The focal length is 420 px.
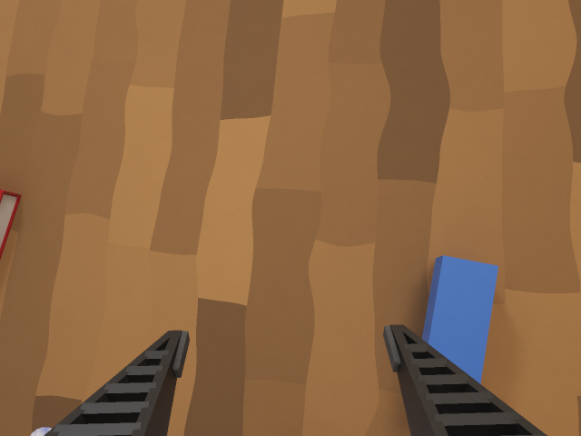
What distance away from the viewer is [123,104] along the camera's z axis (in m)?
0.293

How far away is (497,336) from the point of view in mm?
225

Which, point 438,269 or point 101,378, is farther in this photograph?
point 101,378

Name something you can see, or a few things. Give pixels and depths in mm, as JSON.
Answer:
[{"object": "block", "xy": [460, 312], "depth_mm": 206}]

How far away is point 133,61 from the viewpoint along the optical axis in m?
0.297

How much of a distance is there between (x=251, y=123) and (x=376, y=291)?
0.433 ft

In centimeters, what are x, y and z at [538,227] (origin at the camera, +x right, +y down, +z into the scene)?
(13.7, 0.5, 22.9)

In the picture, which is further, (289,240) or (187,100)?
(187,100)

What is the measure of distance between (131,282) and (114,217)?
4.6cm

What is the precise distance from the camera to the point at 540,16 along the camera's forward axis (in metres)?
0.246

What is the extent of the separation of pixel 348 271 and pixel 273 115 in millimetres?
110

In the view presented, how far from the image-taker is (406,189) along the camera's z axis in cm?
24.6

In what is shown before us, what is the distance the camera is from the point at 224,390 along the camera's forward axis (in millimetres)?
250

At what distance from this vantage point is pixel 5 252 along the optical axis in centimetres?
29.4

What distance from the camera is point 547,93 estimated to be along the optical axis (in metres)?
0.239

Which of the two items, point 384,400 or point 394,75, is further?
point 394,75

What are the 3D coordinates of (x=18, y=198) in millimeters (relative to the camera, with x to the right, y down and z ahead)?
(-194, -14, 298)

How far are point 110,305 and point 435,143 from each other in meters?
0.229
